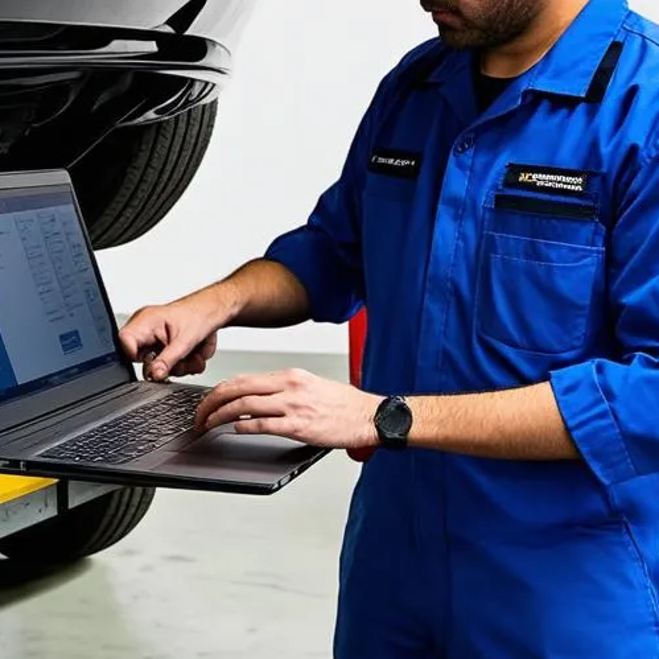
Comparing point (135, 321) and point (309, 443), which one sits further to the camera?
point (135, 321)

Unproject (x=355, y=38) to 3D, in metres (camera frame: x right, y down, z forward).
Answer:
(0.09, -0.99, 5.56)

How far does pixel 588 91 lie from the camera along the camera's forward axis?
1.52 meters

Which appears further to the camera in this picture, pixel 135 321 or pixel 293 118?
pixel 293 118

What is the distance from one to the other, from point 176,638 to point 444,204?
5.03 feet

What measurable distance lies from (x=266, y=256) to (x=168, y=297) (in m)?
4.00

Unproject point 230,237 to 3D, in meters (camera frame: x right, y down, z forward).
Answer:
(-0.35, -0.33, 5.81)

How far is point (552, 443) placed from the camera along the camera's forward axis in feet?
4.67

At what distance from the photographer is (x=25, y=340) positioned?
1.60 meters

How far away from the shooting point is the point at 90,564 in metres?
3.31

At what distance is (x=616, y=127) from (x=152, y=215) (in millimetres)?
1443

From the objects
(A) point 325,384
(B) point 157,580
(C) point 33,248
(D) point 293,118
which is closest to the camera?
(A) point 325,384

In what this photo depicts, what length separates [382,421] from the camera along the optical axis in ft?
4.68

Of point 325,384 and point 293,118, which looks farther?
point 293,118

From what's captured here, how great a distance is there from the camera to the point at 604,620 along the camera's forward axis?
1.51 m

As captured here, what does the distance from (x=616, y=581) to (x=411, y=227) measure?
0.39 meters

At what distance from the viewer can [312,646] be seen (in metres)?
2.88

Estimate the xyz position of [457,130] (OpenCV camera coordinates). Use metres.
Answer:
(0.13, -0.20, 1.63)

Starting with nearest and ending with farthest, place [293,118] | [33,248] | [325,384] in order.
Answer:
[325,384], [33,248], [293,118]

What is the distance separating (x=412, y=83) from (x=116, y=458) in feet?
1.76

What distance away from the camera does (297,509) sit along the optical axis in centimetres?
380

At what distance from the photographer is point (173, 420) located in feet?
5.34

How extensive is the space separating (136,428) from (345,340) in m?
4.11
